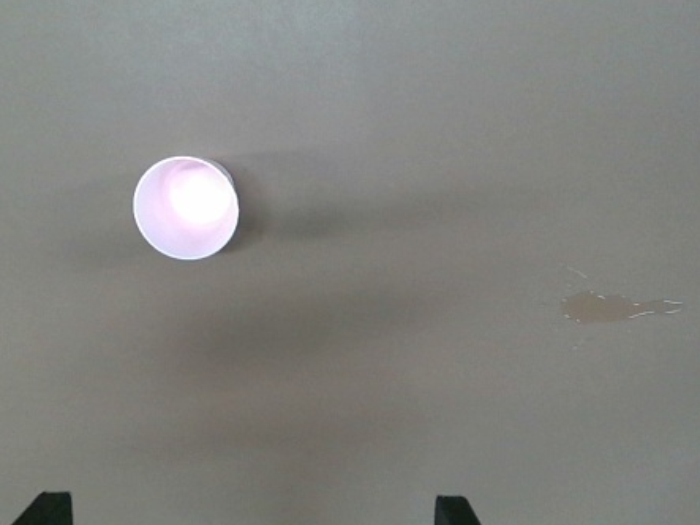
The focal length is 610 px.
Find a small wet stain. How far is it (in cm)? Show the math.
Location: (587, 309)
Edge pixels: (563, 308), (680, 302)
Apparent size = √((680 - 563)² + (308 - 302)²) = 117 px
Actual size ≈ 10.8 cm
Distance = focal length × actual size / apparent size = 610 × 10.8 / 117 = 56.3 cm
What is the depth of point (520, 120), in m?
0.508
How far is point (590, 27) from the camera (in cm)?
48.7
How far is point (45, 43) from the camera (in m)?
0.483
